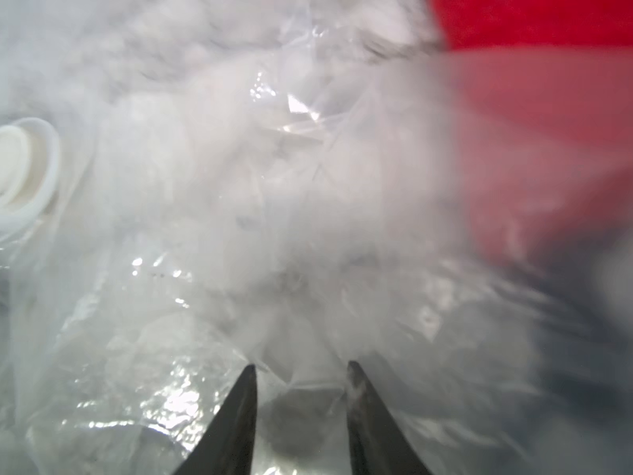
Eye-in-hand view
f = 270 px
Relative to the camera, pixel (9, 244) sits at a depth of 0.124 m.
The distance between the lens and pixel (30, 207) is 0.124 m.
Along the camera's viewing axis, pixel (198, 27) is 0.136 m out.
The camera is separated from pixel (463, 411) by 0.092 m.
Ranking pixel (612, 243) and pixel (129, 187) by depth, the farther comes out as pixel (129, 187).
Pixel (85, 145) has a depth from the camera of 0.129 m.
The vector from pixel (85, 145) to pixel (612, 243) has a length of 0.219 m.
